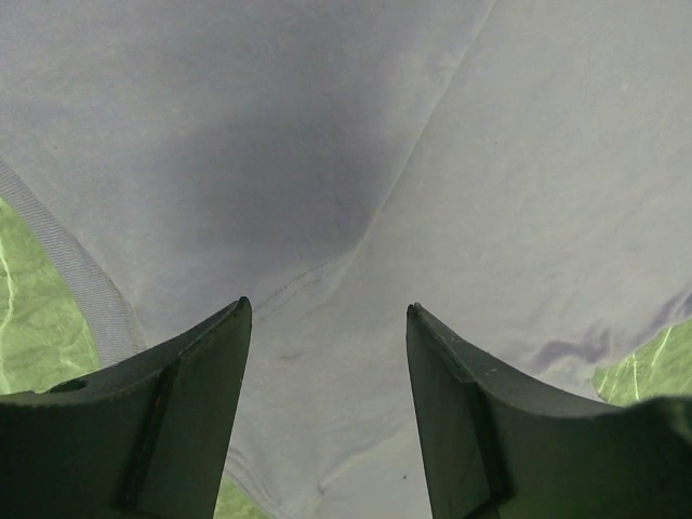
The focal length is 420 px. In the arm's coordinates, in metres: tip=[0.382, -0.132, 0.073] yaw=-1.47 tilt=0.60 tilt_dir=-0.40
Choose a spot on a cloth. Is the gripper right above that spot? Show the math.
Cloth: pixel (337, 162)
Going straight down, the gripper lands at: (293, 255)
Gap right in the image ≈ 0.022 m
Gap up in the image ≈ 0.044 m
Image right, in the arm's axes = (cos(yaw), sin(yaw)) = (cos(-1.47), sin(-1.47)) = (0.101, -0.995)
Image up, in the arm's axes = (-sin(yaw), cos(yaw)) = (0.995, 0.101)
Move = gap right × image right + gap up × image up = 0.022 × (0.101, -0.995) + 0.044 × (0.995, 0.101) = (0.046, -0.017) m
Goal = tip + move = (0.382, -0.132) + (0.046, -0.017) = (0.428, -0.149) m
Length of the move = √(0.046² + (-0.017)²) = 0.049 m
Lined up (within 0.02 m)? 0.049 ≥ 0.02, so no
